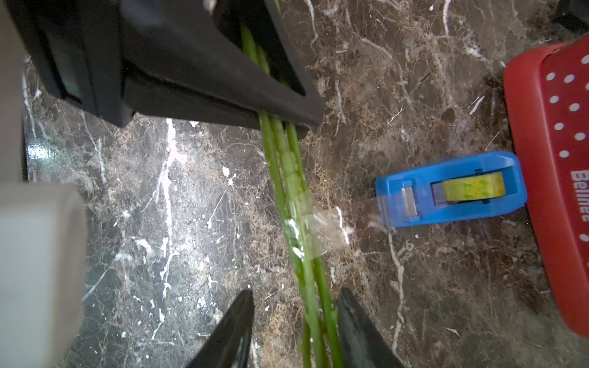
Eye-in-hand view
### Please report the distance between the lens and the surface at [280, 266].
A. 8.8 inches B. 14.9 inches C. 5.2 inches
A

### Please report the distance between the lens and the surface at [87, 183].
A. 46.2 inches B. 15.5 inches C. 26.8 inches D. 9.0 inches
D

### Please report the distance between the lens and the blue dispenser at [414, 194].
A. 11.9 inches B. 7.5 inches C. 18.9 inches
B

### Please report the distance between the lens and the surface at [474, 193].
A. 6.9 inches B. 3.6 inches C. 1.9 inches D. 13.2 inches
A

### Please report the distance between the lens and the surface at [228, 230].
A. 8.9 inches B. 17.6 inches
A

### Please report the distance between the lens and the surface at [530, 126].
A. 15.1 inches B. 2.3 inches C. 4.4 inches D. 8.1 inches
D

